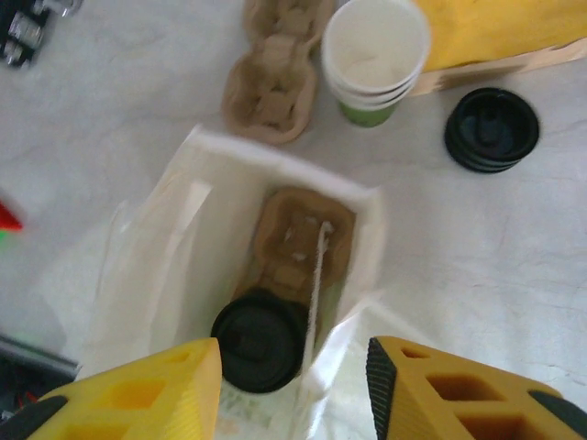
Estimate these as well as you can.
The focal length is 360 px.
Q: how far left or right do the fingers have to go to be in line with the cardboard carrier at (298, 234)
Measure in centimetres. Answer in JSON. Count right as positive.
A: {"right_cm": 0.8}
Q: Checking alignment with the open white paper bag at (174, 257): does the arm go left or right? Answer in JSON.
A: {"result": "left"}
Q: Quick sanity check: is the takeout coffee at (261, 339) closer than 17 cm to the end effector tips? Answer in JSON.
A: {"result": false}
